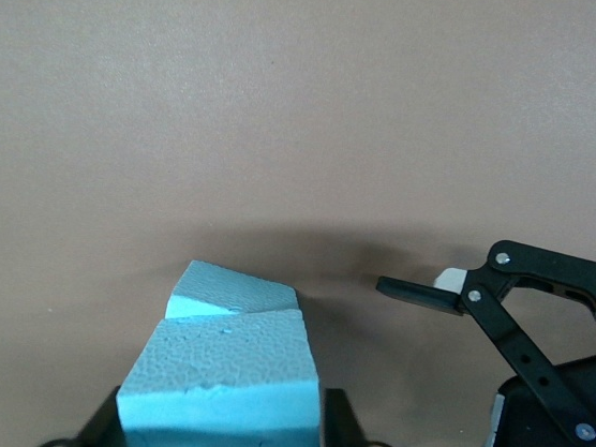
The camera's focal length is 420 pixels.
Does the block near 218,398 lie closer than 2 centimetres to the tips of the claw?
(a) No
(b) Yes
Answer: a
